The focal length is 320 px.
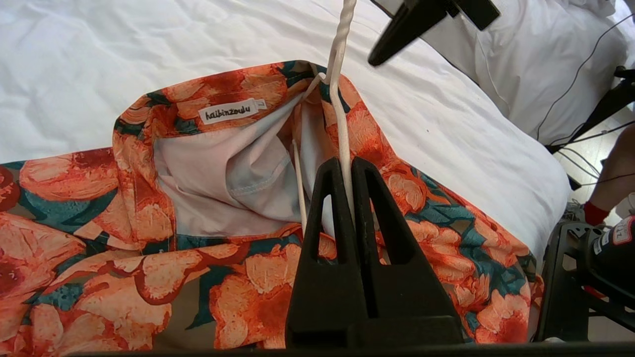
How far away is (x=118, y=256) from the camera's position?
0.256m

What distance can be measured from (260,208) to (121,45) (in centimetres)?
29.1

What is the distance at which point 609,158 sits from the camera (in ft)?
4.101

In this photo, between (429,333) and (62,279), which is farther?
(62,279)

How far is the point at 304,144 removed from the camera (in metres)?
0.293

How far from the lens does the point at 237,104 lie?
27.0 centimetres

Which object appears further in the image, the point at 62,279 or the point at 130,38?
the point at 130,38

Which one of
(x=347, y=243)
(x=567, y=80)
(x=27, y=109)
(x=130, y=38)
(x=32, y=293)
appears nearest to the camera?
(x=347, y=243)

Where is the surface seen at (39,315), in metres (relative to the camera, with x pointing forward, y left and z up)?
(0.215, 0.188, -0.089)

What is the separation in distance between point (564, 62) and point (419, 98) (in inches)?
32.10

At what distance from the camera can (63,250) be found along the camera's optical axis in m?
0.244

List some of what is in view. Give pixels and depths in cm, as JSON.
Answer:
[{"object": "shirt", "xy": [123, 237], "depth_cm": 26.7}]

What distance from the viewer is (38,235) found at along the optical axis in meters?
0.242

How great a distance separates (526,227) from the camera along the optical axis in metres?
0.469

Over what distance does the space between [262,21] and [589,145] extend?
1863mm

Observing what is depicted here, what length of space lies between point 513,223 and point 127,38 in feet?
1.900

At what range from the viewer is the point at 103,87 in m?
0.346

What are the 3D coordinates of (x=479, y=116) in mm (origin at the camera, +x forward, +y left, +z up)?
(585, -295, 121)
